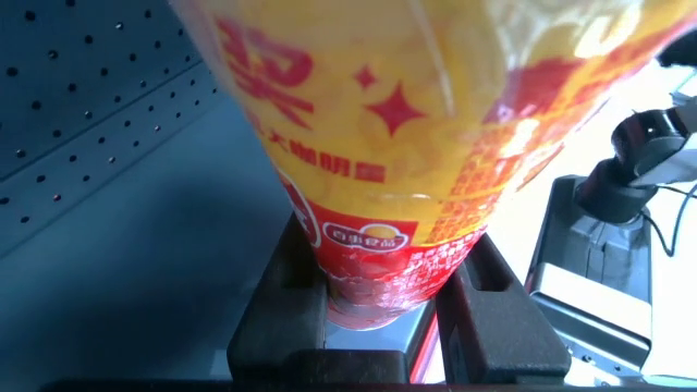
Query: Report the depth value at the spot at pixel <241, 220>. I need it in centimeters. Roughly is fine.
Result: about 31 cm
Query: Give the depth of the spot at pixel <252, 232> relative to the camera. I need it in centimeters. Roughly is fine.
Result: about 30 cm
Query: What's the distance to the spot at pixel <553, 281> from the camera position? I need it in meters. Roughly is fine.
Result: about 0.42 m
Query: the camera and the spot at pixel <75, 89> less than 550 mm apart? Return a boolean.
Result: true
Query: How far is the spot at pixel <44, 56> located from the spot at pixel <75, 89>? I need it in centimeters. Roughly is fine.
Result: about 3 cm
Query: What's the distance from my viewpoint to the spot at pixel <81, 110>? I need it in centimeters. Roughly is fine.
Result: about 26 cm
